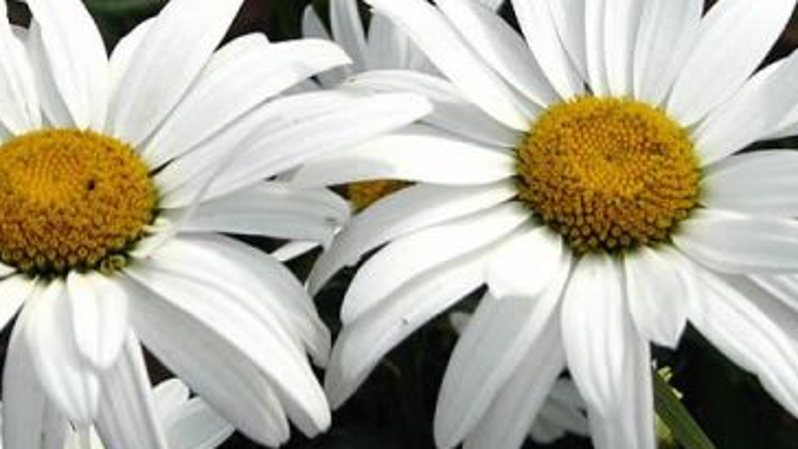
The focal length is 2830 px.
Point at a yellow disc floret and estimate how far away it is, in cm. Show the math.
Position in the image: (608, 174)
Edge pixels: (518, 158), (698, 189)
Span in pixels = sqrt((698 - 518)**2 + (189 - 158)**2) = 183 px
True span ~ 2.4 cm
Depth = focal length * true span / span in pixels = 2830 * 2.4 / 183 = 37.1 cm
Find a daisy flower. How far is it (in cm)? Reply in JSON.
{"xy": [612, 198], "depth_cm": 36.1}
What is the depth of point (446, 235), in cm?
36.0
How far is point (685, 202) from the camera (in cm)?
36.5
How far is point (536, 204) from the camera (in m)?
0.367
